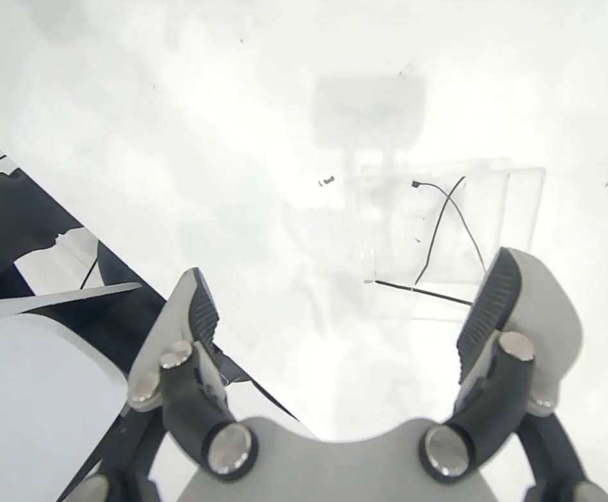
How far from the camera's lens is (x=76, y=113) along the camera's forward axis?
25.1 centimetres

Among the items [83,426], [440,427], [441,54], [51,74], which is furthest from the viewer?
[83,426]

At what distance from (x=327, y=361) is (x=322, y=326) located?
0.135ft

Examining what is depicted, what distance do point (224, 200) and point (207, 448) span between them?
0.196m

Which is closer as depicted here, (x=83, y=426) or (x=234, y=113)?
(x=234, y=113)

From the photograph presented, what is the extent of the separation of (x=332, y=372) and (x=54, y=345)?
27.3cm

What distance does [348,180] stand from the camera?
196 millimetres

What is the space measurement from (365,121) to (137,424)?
0.589 feet

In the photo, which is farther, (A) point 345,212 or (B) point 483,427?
(A) point 345,212

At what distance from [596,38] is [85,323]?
77.1 cm

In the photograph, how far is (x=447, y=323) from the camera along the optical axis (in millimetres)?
212

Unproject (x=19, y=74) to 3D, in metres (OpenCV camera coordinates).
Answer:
(-0.218, -0.138, 0.255)

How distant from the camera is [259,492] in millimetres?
57

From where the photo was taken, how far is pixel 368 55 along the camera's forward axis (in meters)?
0.163

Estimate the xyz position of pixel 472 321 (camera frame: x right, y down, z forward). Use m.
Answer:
(0.055, 0.023, 0.086)

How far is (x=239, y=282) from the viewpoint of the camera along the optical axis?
26.7 cm

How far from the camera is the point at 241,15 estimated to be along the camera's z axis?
0.589ft

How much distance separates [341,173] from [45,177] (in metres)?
0.274

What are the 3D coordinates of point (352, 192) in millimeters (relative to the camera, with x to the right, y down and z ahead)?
(36, -41, 198)

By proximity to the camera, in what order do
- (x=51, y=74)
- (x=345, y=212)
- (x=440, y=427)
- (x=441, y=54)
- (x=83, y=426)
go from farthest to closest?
(x=83, y=426), (x=51, y=74), (x=345, y=212), (x=441, y=54), (x=440, y=427)

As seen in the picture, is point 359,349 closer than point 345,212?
No

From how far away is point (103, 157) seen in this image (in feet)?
0.857

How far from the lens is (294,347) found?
0.276m
